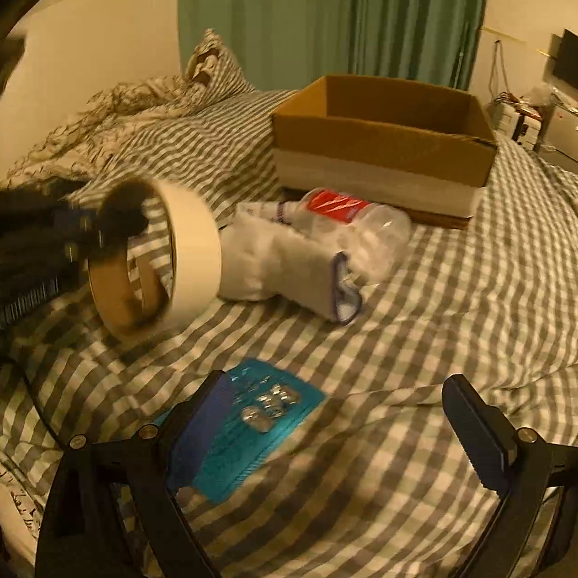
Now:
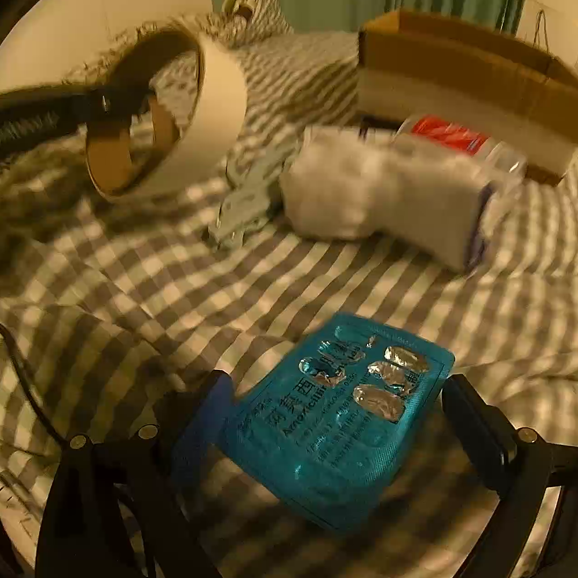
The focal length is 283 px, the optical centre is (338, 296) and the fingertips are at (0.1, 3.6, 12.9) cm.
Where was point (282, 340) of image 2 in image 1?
[204, 376]
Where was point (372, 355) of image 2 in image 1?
[262, 388]
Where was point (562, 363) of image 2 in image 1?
[426, 393]
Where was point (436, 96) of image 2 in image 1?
[334, 166]
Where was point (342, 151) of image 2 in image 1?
[244, 235]
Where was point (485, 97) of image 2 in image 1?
[376, 162]
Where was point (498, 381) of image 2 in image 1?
[355, 409]
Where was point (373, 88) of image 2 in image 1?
[285, 165]
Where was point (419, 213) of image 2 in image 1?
[296, 281]
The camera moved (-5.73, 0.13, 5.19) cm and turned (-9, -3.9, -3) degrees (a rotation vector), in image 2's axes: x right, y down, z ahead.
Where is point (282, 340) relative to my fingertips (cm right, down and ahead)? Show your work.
Same point in image 1: (204, 376)
Lens distortion: too large to triangulate
Depth by eye ~ 14.1 cm
Right of the camera = (x - centre x) * depth / focal length = (282 - 338) * 14.1 / 283 = -2.8 cm
Down from the camera = (y - centre y) * depth / focal length = (340 - 296) * 14.1 / 283 = 2.2 cm
Offset = (right, down, depth) - fingertips = (-2.8, 2.2, 14.1) - (0.1, 3.6, 12.9) = (-2.9, -1.4, 1.2) cm
Would the fingertips close on that exact spot? no
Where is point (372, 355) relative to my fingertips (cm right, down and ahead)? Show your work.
Same point in image 1: (262, 388)
Lens distortion: too large to triangulate
Depth by eye ~ 12.3 cm
Right of the camera = (x - centre x) * depth / focal length = (372 - 338) * 12.3 / 283 = 1.5 cm
Down from the camera = (y - centre y) * depth / focal length = (355 - 296) * 12.3 / 283 = 2.6 cm
Offset = (right, down, depth) - fingertips = (1.5, 2.6, 12.3) - (0.1, 3.6, 12.9) = (1.4, -1.0, -0.6) cm
Would the fingertips close on that exact spot? maybe
